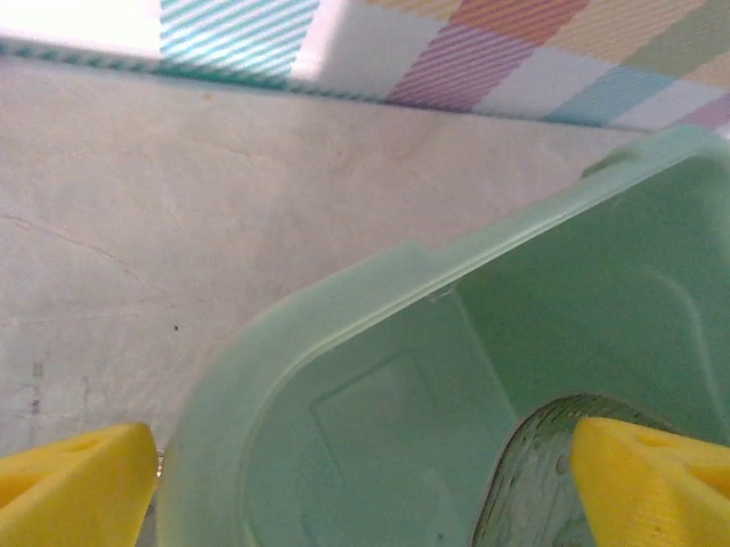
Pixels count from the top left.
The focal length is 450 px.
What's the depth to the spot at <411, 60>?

It's about 33.2 centimetres away.

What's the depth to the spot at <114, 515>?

It's about 8.0 centimetres away.

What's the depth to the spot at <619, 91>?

It's about 41.5 centimetres away.

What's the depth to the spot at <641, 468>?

It's about 7.2 centimetres away.

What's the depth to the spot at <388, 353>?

It's about 31.0 centimetres away.

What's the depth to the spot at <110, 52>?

It's about 28.0 centimetres away.

